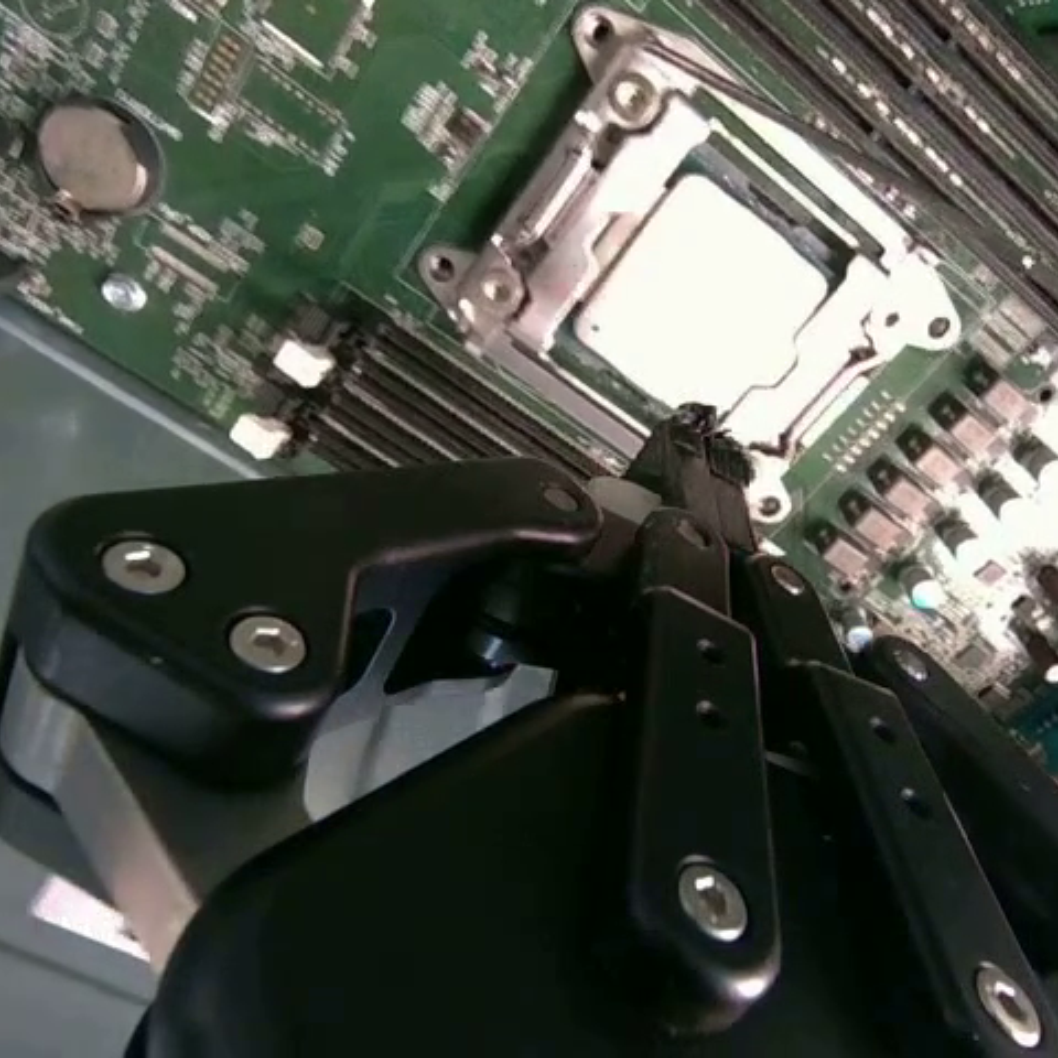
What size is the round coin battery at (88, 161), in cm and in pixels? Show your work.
Actual size ≈ 2.3 cm
Endpoints: (47, 182), (149, 131)
Size in pixels = √((149 − 47)² + (182 − 131)²) = 114 px
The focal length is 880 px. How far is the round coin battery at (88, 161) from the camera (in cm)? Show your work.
Depth = focal length × actual size ÷ size in pixels = 880 × 2.3 ÷ 114 = 17.8 cm
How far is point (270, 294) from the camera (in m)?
0.188
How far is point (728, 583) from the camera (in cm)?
12.6
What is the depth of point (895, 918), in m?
0.071
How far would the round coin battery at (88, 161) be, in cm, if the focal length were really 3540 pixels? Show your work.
Depth = focal length × actual size ÷ size in pixels = 3540 × 2.3 ÷ 114 = 71.4 cm
